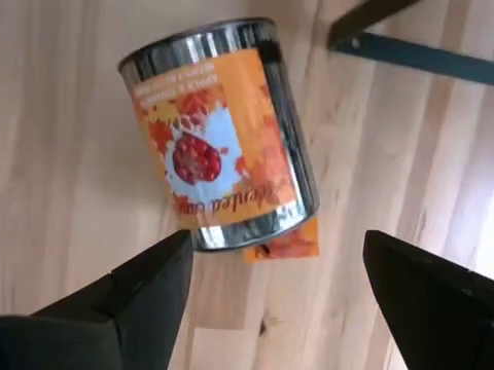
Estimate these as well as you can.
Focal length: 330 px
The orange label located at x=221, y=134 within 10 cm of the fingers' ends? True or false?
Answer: True
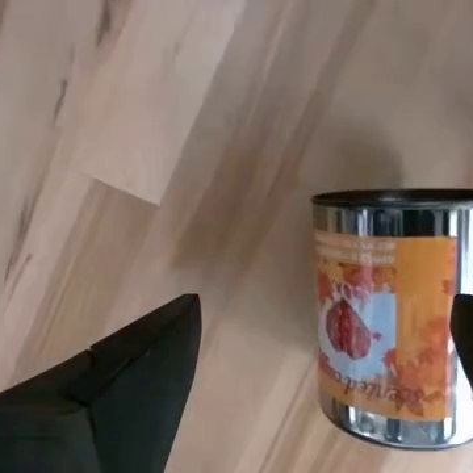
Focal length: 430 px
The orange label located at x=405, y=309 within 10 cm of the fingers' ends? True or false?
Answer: True
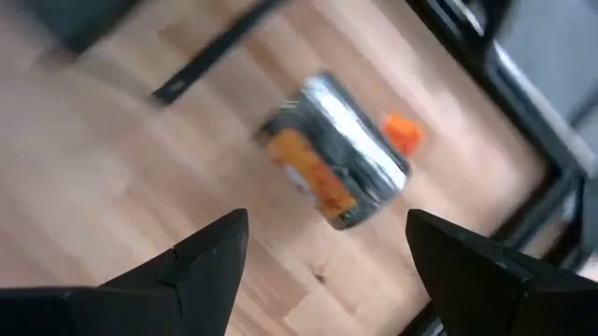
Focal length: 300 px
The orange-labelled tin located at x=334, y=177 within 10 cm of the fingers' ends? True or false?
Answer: True
